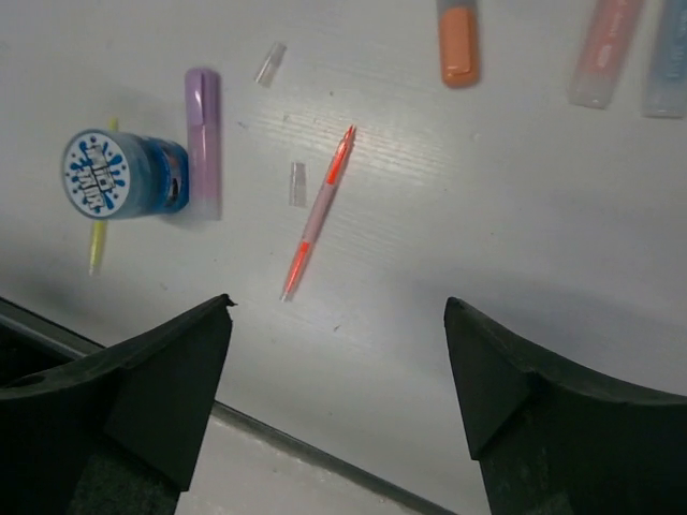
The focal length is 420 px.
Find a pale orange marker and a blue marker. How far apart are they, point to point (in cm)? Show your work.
Pale orange marker: at (607, 48), depth ≈ 24.8 cm
Blue marker: at (668, 64), depth ≈ 24.4 cm
Difference in the image plane ≈ 3.5 cm
Depth difference = 24.8 - 24.4 = 0.4 cm
Distance = √(difference in the image plane² + depth difference²) = √(3.5² + 0.4²) = 3.5 cm
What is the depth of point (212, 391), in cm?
13.3
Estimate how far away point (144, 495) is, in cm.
9.2
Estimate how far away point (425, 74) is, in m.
0.29
